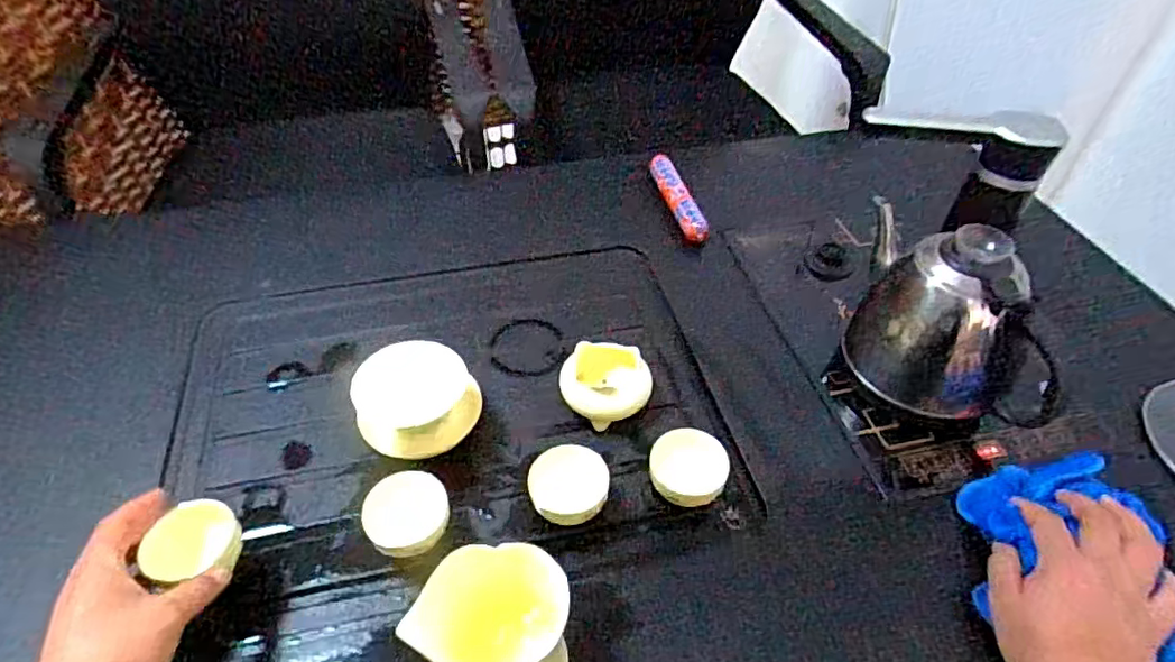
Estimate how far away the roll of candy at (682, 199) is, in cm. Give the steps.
Edges: (654, 155), (703, 242)
Physical size: about 12.1 cm
Size in pixels = sqrt((703 - 654)^2 + (242 - 155)^2) = 100 px
Focal length: about 650 px
Distance = focal length * physical size / size in pixels = 650 * 12.1 / 100 = 78.7 cm
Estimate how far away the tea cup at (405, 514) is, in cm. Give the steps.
Edges: (360, 514), (450, 514)
Physical size: about 6.7 cm
Size in pixels = 450 - 360 = 90 px
Distance = focal length * physical size / size in pixels = 650 * 6.7 / 90 = 48.4 cm
